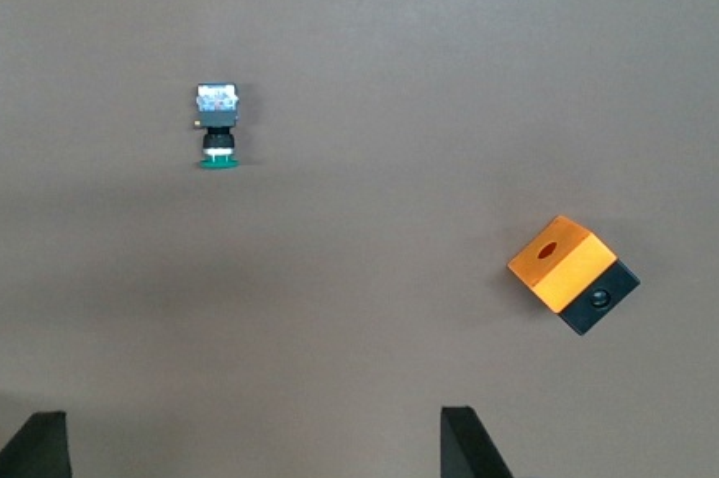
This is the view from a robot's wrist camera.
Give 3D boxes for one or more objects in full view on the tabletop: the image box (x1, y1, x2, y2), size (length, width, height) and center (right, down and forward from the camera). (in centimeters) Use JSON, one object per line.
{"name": "orange and black block", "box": [508, 216, 639, 334], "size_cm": [7.6, 7.3, 7.0], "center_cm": [19.4, 2.8, 61.9]}

